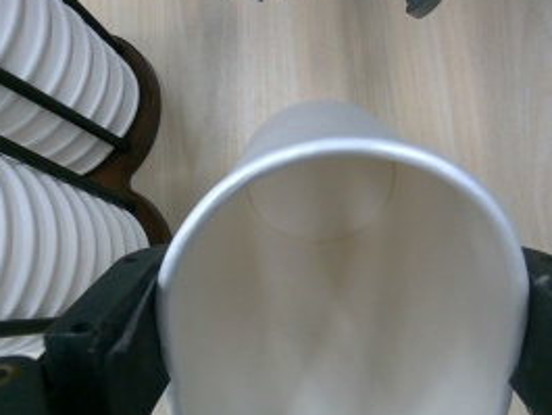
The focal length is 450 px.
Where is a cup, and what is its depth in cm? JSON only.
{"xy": [342, 295], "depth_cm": 17.7}
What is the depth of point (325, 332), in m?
0.16
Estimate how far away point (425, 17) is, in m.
0.25
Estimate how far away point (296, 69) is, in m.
0.26
